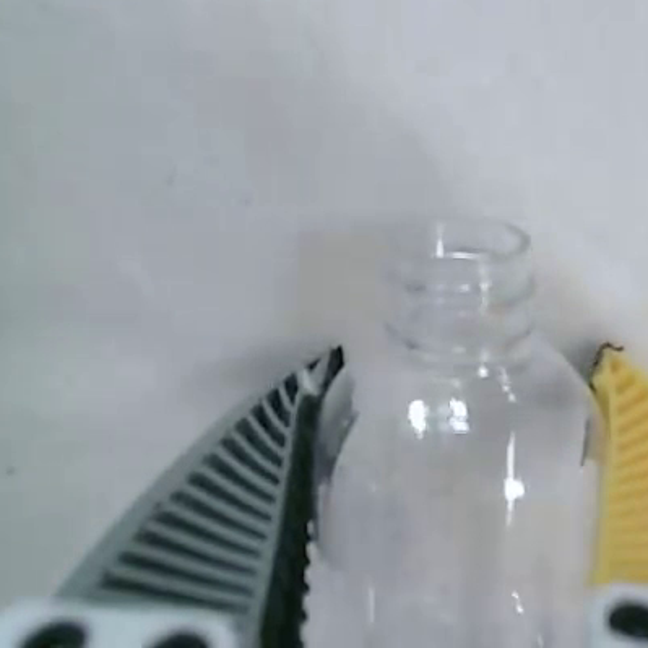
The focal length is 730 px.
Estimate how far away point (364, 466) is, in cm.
12.8
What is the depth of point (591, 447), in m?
0.135
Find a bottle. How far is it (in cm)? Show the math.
Pixel: (457, 509)
Opposite edges: (334, 426), (598, 446)
Apparent size = √((598 - 334)² + (446 - 426)²) = 265 px
Actual size ≈ 4.9 cm
Depth = focal length · actual size / apparent size = 730 · 4.9 / 265 = 13.5 cm
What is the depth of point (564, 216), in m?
0.129
